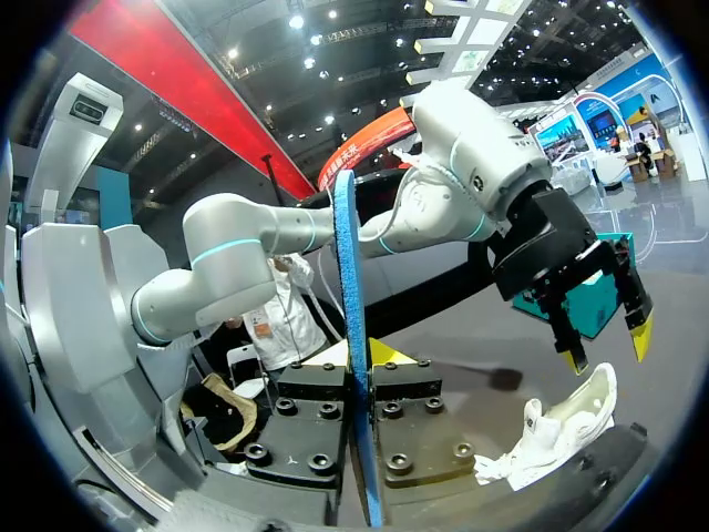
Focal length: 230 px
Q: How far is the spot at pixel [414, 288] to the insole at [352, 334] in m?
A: About 2.67 meters.
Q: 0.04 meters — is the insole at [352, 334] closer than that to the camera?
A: Nope.
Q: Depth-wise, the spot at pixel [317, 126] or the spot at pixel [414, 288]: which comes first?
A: The spot at pixel [414, 288].
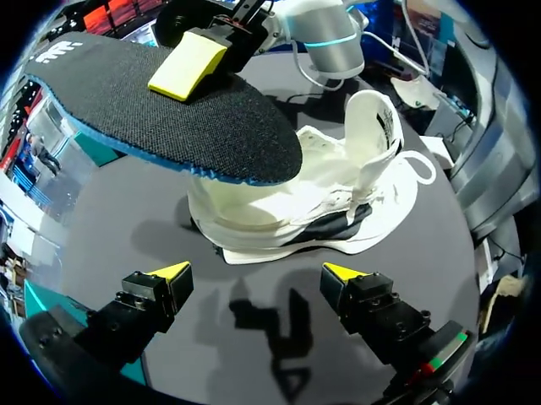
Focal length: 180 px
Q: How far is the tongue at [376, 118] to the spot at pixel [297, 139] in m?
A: About 0.06 meters.
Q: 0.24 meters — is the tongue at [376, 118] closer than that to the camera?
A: Yep.
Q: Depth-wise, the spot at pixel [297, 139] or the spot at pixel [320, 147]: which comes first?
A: The spot at pixel [297, 139].
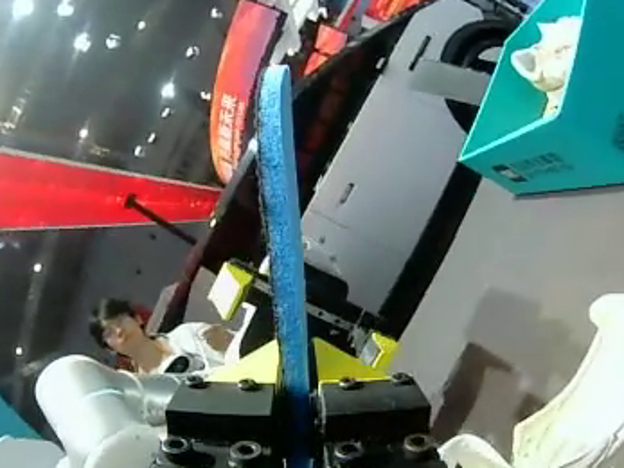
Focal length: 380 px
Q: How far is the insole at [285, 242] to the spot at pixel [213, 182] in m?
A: About 7.70 meters.
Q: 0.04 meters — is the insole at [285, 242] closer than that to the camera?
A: Nope.
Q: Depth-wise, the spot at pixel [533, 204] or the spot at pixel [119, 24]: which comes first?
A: The spot at pixel [533, 204].
